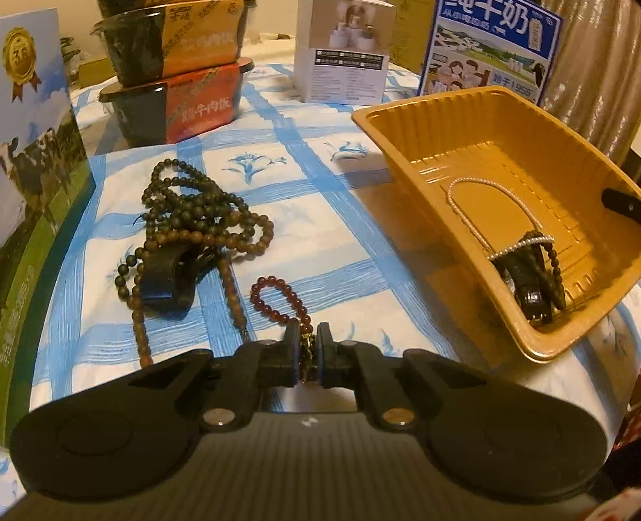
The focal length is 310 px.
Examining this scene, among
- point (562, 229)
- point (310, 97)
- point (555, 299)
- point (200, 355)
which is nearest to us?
point (200, 355)

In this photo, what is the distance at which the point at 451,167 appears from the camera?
297mm

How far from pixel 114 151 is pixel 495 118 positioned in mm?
469

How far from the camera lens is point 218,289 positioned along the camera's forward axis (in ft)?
0.606

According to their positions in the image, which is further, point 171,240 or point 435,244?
point 435,244

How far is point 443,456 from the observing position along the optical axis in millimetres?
46

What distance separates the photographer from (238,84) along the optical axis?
1.106 ft

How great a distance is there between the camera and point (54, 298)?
15.7 cm

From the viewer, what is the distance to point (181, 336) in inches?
6.22

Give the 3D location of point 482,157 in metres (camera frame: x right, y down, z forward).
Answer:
(0.187, -0.116, 0.301)

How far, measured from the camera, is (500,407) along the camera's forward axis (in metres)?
0.058

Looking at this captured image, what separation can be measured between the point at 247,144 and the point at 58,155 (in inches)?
8.07

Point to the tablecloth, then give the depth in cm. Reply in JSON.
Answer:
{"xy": [318, 224], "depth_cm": 23.7}

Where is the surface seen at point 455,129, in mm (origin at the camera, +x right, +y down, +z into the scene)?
(155, -148, 301)

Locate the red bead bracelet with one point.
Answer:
[279,300]

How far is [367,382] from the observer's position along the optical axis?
0.076 metres

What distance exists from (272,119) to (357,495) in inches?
16.14

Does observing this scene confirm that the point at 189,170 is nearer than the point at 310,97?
Yes

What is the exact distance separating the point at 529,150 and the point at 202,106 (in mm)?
384
